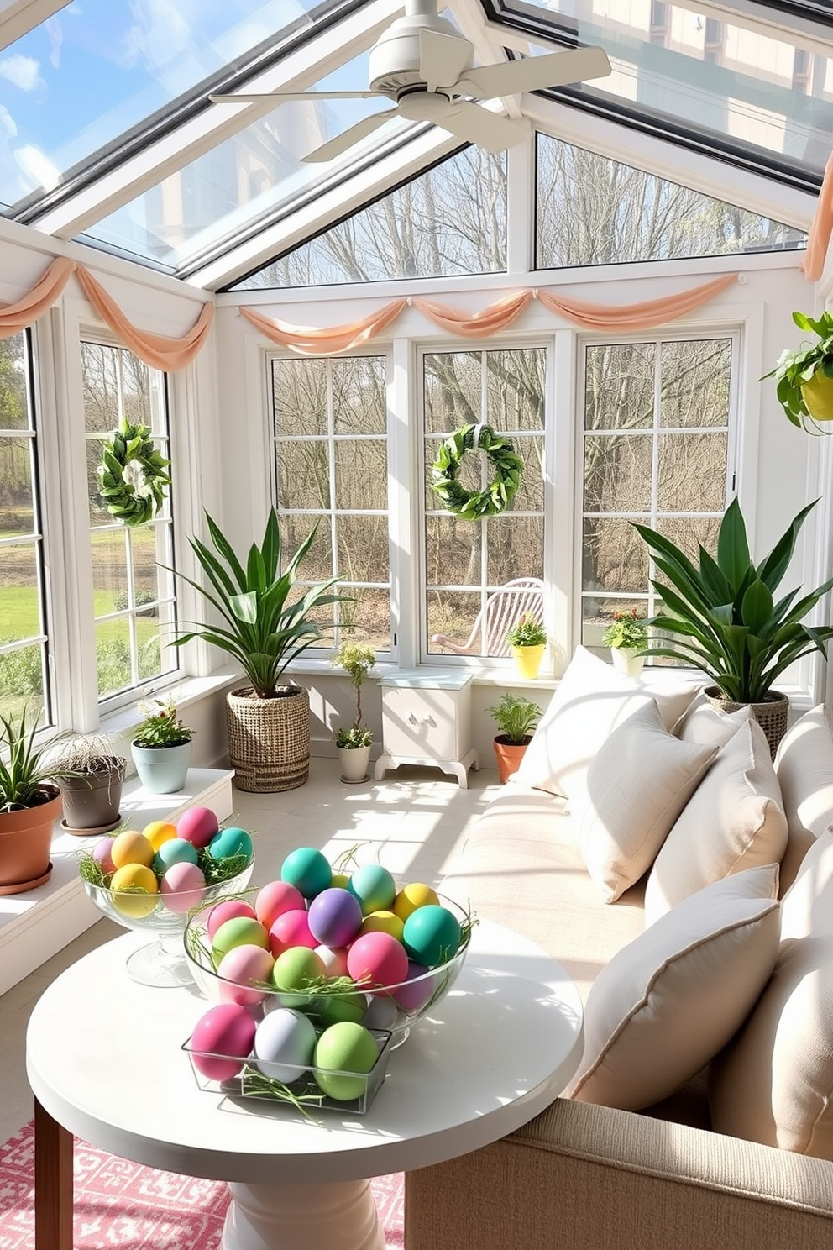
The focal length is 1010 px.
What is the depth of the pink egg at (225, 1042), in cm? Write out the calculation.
Endpoints: (222, 1004), (222, 1081)
Real size ≈ 10.5 cm
Size in pixels = 1081 - 1004 = 77 px
Distance from the camera = focal length × real size / size in pixels = 1010 × 10.5 / 77 = 137.7 cm
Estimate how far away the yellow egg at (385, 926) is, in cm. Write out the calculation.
Endpoints: (362, 920), (403, 928)
Real size ≈ 6.2 cm
Size in pixels = √((403 - 362)² + (928 - 920)²) = 42 px
Distance from the camera = focal length × real size / size in pixels = 1010 × 6.2 / 42 = 149.1 cm
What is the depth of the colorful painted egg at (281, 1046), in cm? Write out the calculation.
Endpoints: (285, 1008), (285, 1084)
Real size ≈ 9.9 cm
Size in pixels = 1084 - 1008 = 76 px
Distance from the camera = focal length × real size / size in pixels = 1010 × 9.9 / 76 = 131.6 cm
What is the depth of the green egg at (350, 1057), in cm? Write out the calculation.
Endpoints: (346, 1021), (346, 1101)
Real size ≈ 10.4 cm
Size in pixels = 1101 - 1021 = 80 px
Distance from the camera = focal length × real size / size in pixels = 1010 × 10.4 / 80 = 131.3 cm
